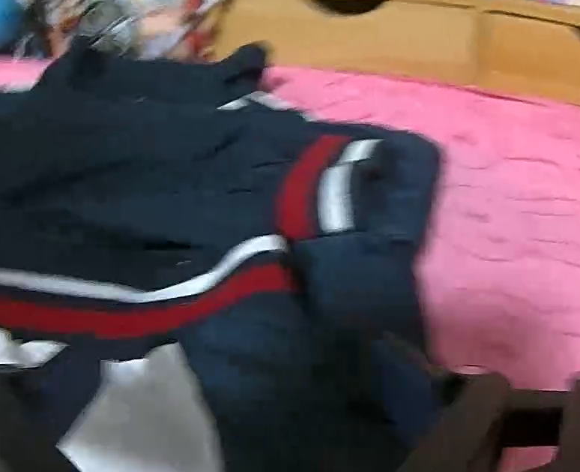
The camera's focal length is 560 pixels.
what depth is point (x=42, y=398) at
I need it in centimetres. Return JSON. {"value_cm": 9.1}
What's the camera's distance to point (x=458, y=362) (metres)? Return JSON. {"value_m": 0.220}
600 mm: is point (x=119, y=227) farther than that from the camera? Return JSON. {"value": false}
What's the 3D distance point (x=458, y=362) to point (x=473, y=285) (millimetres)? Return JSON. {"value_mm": 50}
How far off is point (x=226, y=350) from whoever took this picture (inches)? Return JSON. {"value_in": 7.6}
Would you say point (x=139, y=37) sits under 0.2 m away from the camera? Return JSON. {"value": false}
